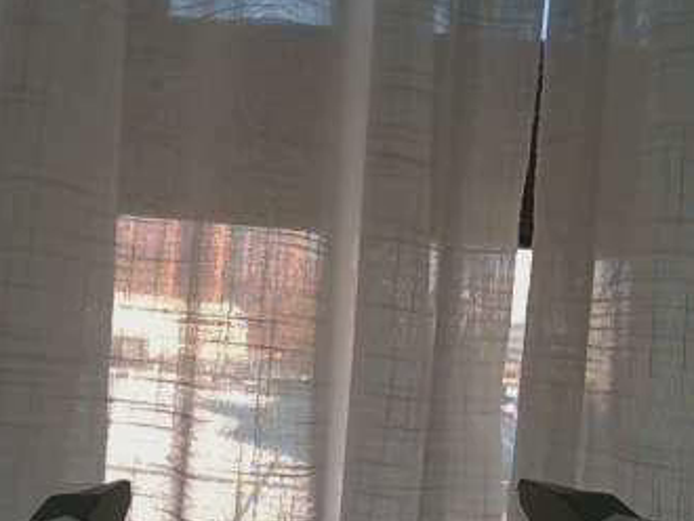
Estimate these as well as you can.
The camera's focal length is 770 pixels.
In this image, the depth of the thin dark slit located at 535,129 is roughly 109.5 centimetres.
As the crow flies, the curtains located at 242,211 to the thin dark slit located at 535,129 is 42.1 centimetres.
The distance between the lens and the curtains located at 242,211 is 101.3 centimetres.
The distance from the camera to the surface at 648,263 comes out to 96.8 centimetres.
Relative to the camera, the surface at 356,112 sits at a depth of 104.0 centimetres.
